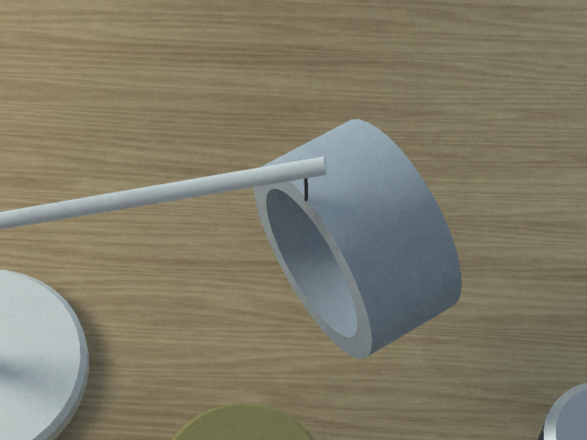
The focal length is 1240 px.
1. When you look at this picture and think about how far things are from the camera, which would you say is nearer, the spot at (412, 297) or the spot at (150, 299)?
the spot at (412, 297)
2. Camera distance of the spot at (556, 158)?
28.8 in
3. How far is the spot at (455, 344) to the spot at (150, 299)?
6.6 in
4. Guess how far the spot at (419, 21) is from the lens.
31.0 in
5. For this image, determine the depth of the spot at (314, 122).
29.4 in
